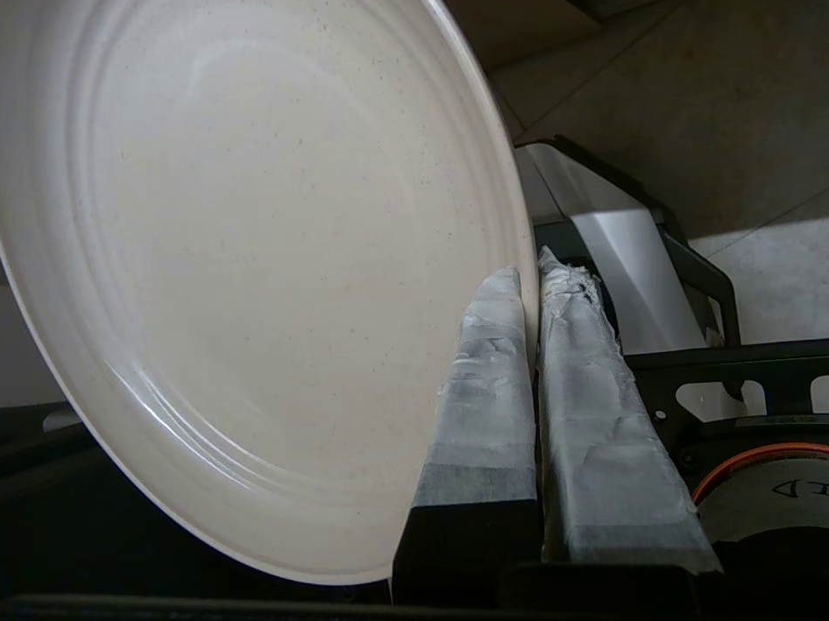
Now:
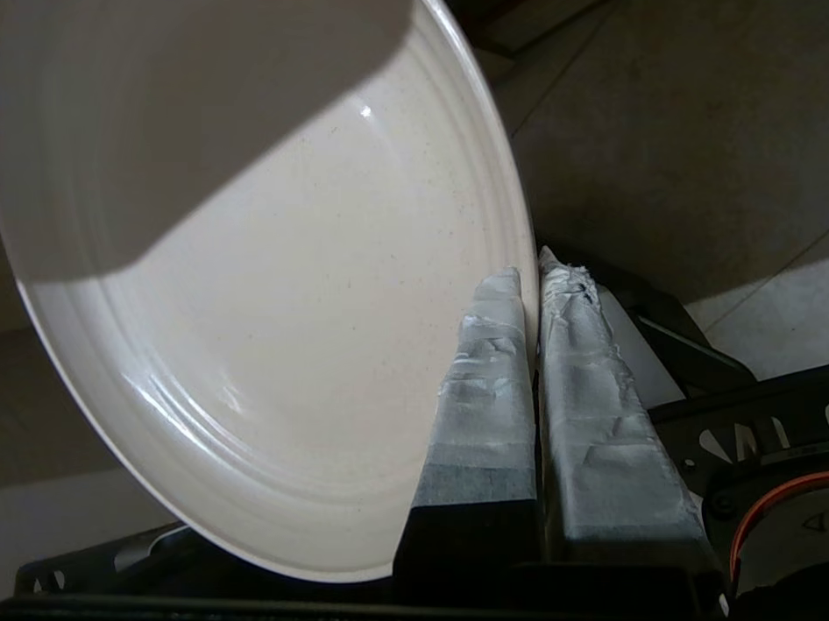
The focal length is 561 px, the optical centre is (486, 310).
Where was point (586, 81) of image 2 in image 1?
[650, 52]
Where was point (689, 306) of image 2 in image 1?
[691, 241]
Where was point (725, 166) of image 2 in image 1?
[740, 140]
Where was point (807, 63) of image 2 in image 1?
[816, 75]
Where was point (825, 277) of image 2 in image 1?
[793, 236]
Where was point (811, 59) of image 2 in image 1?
[820, 72]
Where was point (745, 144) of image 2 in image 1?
[758, 127]
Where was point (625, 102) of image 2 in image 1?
[676, 75]
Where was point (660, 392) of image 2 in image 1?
[668, 289]
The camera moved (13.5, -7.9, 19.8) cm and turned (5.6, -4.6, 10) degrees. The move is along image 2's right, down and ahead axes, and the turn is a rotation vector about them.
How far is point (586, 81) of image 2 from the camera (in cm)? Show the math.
Same point in image 1: (650, 52)
Lens distortion: small
With the camera's turn undone = (650, 52) rotated by (-5.6, 4.6, -10) degrees = (650, 83)
Parallax in x = 650 - 586 = 64 px
Pixels from centre = 650 - 486 = 164 px
Depth = (focal length × move right - pixels from centre × move ahead) / parallax = (561 × 13.5 - 164 × 19.8) / 64 = (7573.5 - 3247.2) / 64 = 4326.3 / 64 = 67.6 cm
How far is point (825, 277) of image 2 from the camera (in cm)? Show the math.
Same point in image 1: (793, 236)
Lens distortion: small
With the camera's turn undone = (793, 236) rotated by (-5.6, 4.6, -10) degrees = (836, 231)
Parallax in y = 231 - 277 = -46 px
Pixels from centre = 231 - 310 = -79 px
Depth = (focal length × move down - pixels from centre × move ahead) / parallax = (561 × (-7.9) - (-79) × 19.8) / (-46) = (-4431.9 - (-1564.2)) / (-46) = -2867.7 / (-46) = 62.3 cm
